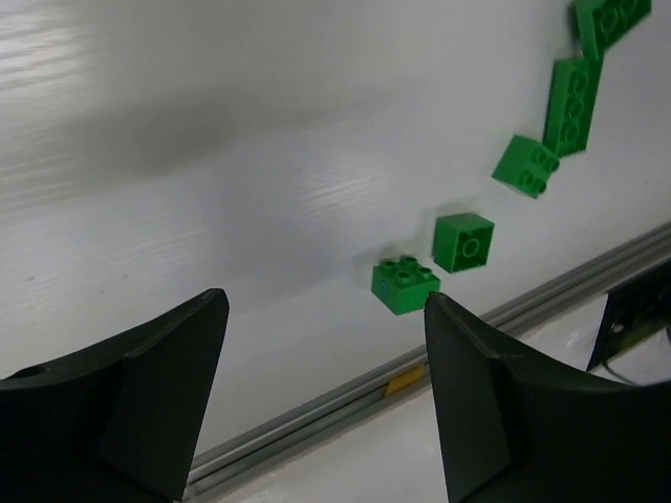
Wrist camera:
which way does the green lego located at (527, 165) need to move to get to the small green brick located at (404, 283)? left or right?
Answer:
left
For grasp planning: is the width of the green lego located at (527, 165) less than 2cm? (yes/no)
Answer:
no
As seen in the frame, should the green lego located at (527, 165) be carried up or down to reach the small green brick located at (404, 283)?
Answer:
down
